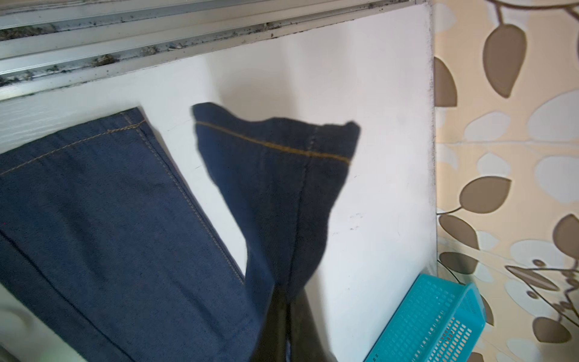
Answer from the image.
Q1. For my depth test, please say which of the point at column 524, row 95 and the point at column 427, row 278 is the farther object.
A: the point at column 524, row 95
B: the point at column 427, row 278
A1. B

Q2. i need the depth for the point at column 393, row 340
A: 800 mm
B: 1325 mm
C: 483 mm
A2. C

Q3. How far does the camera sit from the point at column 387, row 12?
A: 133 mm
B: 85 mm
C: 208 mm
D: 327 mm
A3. D

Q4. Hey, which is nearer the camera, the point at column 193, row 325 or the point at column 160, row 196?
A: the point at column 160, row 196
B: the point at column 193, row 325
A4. A

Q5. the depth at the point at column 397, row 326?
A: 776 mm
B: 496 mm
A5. B

